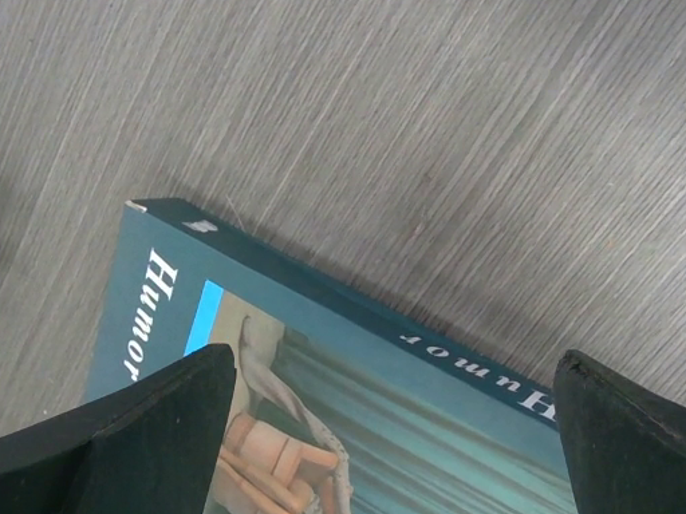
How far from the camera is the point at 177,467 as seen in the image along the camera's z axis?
0.380 feet

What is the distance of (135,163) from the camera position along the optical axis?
1.095ft

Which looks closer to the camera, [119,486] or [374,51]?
[119,486]

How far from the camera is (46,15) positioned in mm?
344

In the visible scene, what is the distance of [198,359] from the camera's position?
135mm

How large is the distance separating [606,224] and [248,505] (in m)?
0.22

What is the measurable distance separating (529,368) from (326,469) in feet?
0.35

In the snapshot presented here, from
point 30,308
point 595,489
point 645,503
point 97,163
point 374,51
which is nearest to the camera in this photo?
point 645,503

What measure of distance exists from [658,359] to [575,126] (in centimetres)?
11.0

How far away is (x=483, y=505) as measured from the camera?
23.9 cm

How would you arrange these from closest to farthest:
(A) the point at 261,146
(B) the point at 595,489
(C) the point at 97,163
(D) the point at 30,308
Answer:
(B) the point at 595,489, (A) the point at 261,146, (C) the point at 97,163, (D) the point at 30,308

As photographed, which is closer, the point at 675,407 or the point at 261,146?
the point at 675,407

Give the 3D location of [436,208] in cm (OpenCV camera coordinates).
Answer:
(4.5, -2.3, 27.4)

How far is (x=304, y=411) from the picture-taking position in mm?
267

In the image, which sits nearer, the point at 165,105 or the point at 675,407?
the point at 675,407

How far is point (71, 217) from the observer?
1.164 ft

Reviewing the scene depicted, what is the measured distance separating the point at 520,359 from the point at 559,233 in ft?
0.20

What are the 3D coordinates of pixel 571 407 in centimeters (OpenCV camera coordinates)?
(5.3, 3.5, 12.7)

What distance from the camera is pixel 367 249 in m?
0.29

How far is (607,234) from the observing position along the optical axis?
0.25 m

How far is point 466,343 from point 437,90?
12.0cm

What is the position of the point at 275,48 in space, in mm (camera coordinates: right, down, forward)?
(-32, -102, 296)

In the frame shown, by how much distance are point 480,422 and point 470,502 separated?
0.124 ft
